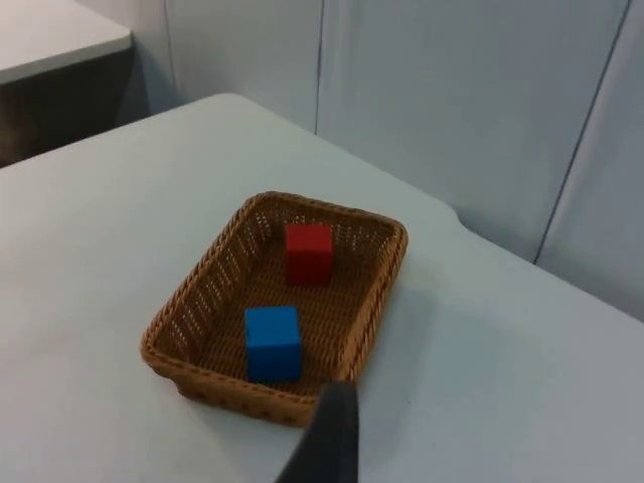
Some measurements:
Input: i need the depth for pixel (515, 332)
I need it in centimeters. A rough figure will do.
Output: 66 cm
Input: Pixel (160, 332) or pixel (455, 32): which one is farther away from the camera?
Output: pixel (455, 32)
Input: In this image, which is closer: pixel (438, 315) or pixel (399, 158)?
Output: pixel (438, 315)
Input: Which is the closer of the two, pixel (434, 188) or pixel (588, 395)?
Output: pixel (588, 395)
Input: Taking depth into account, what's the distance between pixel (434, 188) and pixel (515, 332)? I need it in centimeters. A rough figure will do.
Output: 27 cm
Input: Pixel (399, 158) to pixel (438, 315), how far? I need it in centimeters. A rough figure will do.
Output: 28 cm
